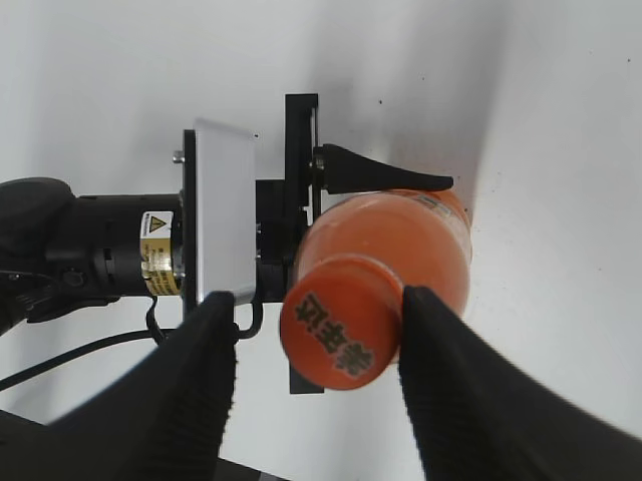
Operator: how far till the fingertips are even with the bottle
Robot: Estimated 31 mm.
Operator: From the wrist camera view, is the bottle on the gripper's left side?
Robot: No
Operator: With 200 mm more along my pointing direction, would I still be short of the label near <156, 271>?
Robot: No
Operator: Estimate the straight-line distance from the gripper tips to the orange cap.
Robot: About 10 mm.
Operator: Should the end effector go left or right so it's aligned with the label near <156, 271>?
Robot: That's left.
Operator: What's the left-right separation from the fingertips to the warning triangle?
Robot: I'd say 77 mm left.
Operator: How much further along its pointing direction must the tool tip go to reach the level of the warning triangle?
Robot: About 124 mm.
